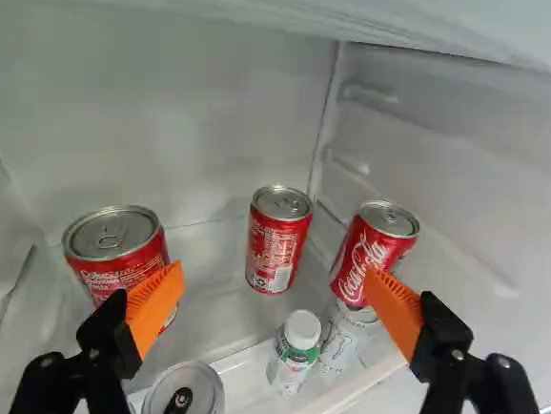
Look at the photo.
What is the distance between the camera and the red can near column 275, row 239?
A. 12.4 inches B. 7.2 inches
B
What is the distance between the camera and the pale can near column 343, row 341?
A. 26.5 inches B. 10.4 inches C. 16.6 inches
B
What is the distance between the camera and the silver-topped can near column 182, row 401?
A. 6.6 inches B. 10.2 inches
A
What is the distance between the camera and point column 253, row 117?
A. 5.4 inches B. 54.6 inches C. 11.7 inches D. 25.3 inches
C
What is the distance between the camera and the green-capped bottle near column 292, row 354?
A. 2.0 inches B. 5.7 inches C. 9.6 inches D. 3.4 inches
C
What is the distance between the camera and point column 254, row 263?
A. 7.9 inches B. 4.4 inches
A
